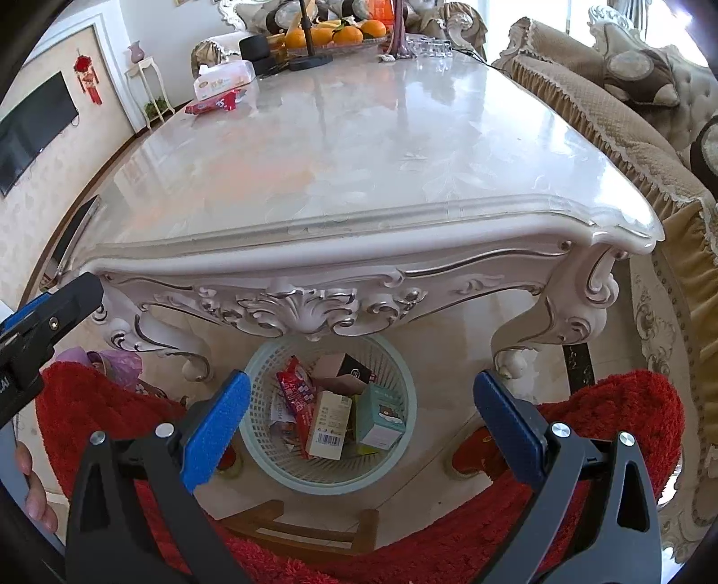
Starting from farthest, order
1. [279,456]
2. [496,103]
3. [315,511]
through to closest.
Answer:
[315,511], [279,456], [496,103]

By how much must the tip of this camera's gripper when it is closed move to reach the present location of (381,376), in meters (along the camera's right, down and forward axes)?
(0.026, 0.089, 0.276)

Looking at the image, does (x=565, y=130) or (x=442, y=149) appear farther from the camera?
(x=565, y=130)

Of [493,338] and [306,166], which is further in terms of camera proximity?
[493,338]

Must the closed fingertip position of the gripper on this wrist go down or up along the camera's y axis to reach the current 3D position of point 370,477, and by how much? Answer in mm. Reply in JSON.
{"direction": "down", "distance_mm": 186}

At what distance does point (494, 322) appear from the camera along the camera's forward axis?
61.6cm

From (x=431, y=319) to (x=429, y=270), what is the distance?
0.417 m

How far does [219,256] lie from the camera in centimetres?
16.0

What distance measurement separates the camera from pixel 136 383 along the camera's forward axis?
45.1cm

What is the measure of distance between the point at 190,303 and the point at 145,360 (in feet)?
1.943

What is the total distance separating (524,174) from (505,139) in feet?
0.203

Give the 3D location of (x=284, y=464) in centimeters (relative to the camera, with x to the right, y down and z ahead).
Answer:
(-11.1, 23.9, 32.2)

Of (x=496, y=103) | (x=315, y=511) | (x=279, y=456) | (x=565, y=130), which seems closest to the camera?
(x=565, y=130)

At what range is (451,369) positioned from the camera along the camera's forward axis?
569mm

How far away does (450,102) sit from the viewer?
25.6 centimetres

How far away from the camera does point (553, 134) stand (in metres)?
0.217

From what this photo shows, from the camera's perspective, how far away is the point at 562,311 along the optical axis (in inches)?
10.91

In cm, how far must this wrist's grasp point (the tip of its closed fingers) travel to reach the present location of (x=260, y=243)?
9.7

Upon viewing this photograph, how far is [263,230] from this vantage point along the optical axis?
159mm

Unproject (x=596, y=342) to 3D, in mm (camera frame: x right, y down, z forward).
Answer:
(635, 133, 541)

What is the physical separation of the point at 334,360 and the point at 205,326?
1.493 feet

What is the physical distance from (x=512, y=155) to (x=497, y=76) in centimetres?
39.0

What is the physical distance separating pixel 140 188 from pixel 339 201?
0.270m

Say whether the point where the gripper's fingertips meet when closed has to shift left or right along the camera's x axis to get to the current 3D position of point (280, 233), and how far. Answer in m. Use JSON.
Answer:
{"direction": "left", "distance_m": 0.051}

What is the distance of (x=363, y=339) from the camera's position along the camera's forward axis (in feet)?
1.309

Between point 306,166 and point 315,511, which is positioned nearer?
point 306,166

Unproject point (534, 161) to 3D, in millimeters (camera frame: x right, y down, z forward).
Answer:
(146, -114, 182)
